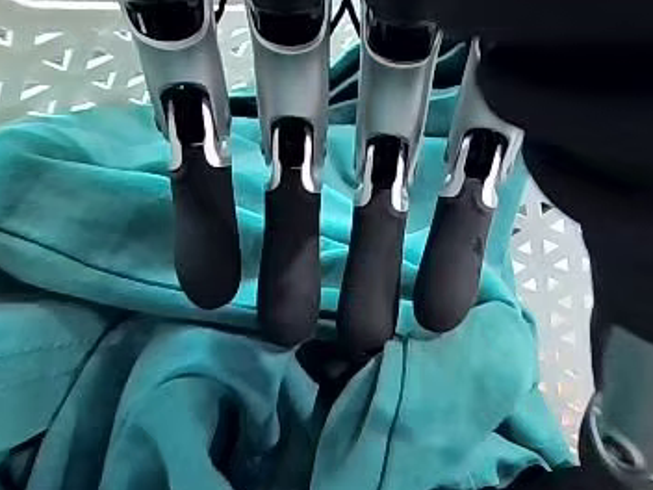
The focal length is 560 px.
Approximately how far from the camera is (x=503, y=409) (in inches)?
6.57

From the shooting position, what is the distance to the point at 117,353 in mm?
161

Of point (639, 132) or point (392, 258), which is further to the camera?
point (392, 258)

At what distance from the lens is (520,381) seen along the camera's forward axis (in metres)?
0.168

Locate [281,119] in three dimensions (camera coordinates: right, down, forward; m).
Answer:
(-0.010, -0.030, 0.134)

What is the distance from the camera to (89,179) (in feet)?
0.539

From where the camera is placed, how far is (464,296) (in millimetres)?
135

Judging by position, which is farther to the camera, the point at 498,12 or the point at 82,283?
the point at 82,283

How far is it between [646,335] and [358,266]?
0.079 metres

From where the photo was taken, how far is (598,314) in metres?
0.075

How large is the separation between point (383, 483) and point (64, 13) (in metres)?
0.155

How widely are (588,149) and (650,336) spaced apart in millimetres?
28

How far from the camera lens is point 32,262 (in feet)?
0.524

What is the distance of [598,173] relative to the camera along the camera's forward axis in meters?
0.060

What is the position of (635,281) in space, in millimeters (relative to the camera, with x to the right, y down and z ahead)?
(38, 4, 64)

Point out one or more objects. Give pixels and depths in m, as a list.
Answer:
- teal clothes (23, 372): 0.157 m

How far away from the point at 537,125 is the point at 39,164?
0.141 metres
